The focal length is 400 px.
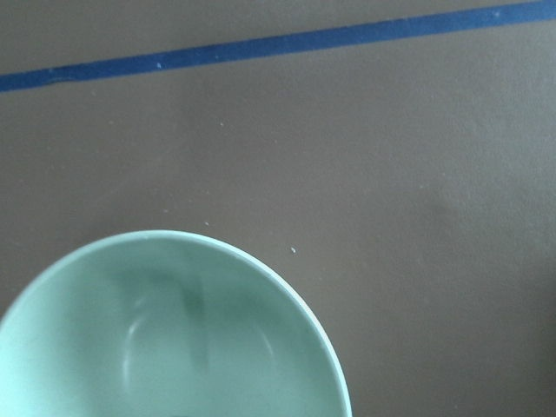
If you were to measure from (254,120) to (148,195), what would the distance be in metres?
0.063

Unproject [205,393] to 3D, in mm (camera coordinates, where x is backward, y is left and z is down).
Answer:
(-182, 33, 84)

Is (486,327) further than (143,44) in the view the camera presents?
No

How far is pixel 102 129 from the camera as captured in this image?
0.201 meters

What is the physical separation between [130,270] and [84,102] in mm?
89

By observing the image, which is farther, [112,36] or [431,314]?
[112,36]

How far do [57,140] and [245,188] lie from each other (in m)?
0.100

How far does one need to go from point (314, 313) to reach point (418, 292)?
0.047 meters

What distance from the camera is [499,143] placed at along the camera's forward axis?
0.592 ft

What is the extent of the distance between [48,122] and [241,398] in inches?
6.53

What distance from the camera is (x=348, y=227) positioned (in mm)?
184

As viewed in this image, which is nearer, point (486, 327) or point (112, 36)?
point (486, 327)

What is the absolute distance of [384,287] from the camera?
181 millimetres

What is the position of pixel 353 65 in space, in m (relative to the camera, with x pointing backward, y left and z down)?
(-0.190, -0.035, -0.067)

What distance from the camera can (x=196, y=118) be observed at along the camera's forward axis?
19.6cm

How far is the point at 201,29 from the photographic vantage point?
0.199m

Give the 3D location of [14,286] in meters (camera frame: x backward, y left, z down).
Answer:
(-0.199, 0.131, 0.039)

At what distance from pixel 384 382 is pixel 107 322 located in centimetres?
12.9

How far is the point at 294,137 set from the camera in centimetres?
19.0

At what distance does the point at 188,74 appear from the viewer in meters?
0.198

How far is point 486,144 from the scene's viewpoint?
0.594 ft
